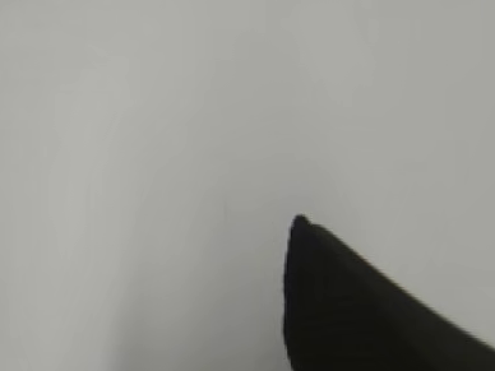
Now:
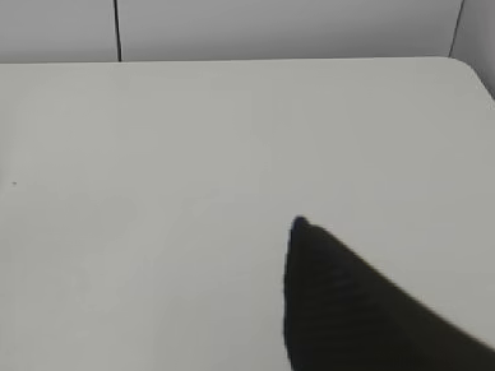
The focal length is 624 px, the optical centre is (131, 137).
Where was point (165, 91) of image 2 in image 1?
out of view
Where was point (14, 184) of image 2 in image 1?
out of view
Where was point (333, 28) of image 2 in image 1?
out of view
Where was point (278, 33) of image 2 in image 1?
out of view
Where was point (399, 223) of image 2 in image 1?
out of view
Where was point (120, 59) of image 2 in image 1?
out of view
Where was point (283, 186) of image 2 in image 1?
out of view
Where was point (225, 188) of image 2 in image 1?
out of view
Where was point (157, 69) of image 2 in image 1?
out of view
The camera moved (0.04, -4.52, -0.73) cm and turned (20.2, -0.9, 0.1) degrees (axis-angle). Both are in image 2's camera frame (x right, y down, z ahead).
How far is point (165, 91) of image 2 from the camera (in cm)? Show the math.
Same point in image 1: out of view, so can't triangulate
Depth ≈ 68.6 cm
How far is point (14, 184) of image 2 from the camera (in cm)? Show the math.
Same point in image 1: out of view, so can't triangulate
Depth ≈ 57.6 cm
